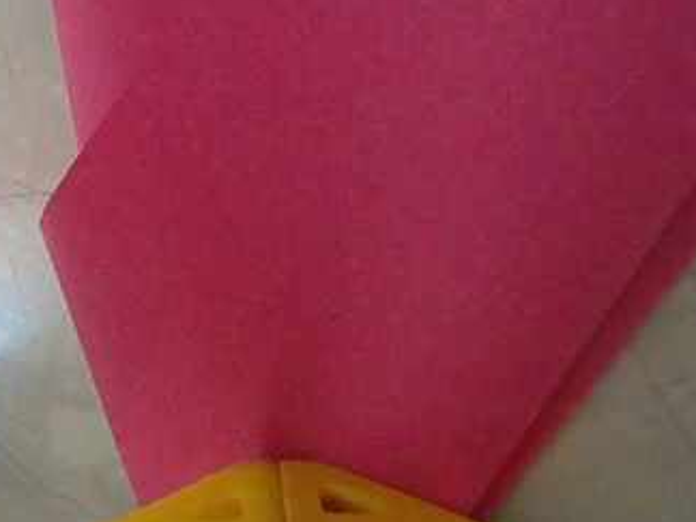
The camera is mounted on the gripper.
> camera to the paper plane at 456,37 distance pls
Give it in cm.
6.0 cm.
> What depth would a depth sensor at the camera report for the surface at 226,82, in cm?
7.2 cm.
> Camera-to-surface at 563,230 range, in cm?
6.2 cm.
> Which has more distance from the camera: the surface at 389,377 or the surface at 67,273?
The surface at 67,273.
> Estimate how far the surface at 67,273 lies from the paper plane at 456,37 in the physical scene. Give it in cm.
5.9 cm.
